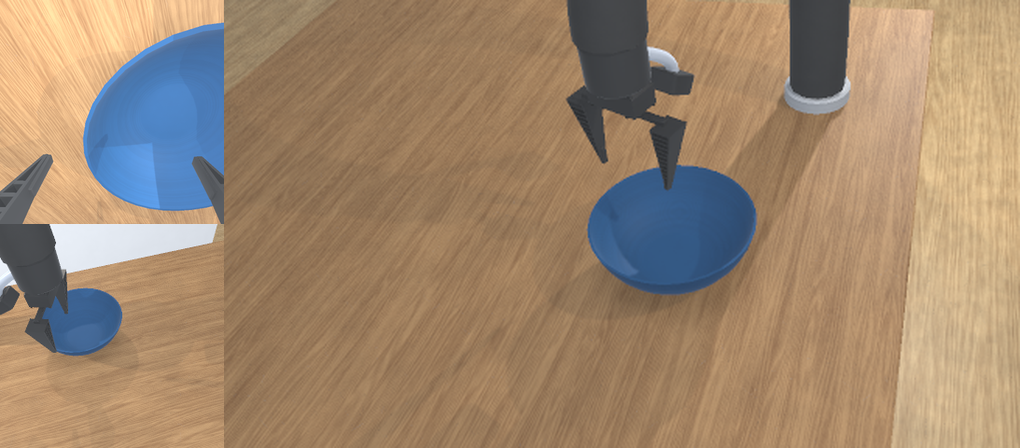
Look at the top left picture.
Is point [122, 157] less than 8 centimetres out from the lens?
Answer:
No.
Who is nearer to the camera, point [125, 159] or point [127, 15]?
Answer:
Point [127, 15].
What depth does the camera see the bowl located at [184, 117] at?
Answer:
17.4 centimetres.
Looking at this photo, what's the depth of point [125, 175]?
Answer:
17.2 centimetres.
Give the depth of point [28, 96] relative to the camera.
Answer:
17.4 centimetres.
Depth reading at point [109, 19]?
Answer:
13.2 centimetres.
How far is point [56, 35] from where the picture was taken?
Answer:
14.1 centimetres.
